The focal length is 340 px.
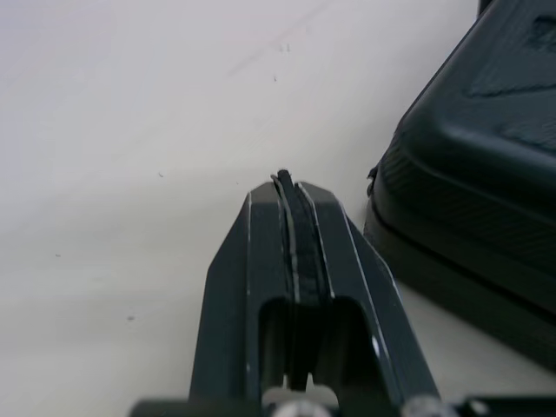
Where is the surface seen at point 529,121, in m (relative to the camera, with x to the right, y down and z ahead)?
(0.059, -0.020, 0.080)

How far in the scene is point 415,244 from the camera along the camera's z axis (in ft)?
0.321

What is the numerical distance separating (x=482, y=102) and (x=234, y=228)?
0.070 metres

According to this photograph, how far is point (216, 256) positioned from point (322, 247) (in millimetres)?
20

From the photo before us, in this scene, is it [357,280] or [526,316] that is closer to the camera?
[357,280]

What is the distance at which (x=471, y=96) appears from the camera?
0.285 feet

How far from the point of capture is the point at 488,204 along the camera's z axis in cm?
7.7

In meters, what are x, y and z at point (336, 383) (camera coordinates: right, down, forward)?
(0.011, 0.032, 0.063)

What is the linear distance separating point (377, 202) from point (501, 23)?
0.073m

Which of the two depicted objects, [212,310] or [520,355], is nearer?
[212,310]

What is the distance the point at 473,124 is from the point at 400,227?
1.26 inches

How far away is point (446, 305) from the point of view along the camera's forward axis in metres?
0.105

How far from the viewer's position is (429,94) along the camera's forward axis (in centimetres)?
9.2

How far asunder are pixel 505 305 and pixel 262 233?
7.1 cm

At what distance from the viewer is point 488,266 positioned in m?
0.086

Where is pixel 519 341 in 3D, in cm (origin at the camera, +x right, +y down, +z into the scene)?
(6.8, 3.8, 9.5)

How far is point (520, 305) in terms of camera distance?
0.087 m

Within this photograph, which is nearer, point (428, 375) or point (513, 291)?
point (428, 375)

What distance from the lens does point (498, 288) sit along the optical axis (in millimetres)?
88

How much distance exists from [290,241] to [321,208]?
12 mm

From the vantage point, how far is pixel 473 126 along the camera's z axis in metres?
0.080
